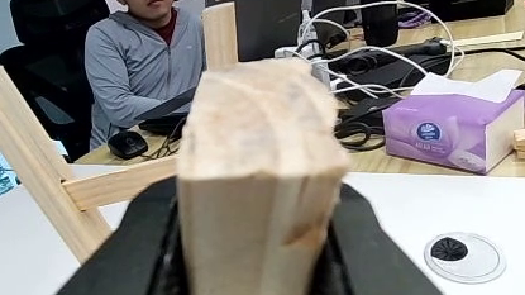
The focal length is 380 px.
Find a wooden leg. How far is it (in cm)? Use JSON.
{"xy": [263, 163], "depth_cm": 6.0}
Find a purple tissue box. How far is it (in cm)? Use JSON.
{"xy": [459, 132], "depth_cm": 40.7}
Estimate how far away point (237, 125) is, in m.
0.07
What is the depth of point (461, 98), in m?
0.41
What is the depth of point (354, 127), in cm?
53.4
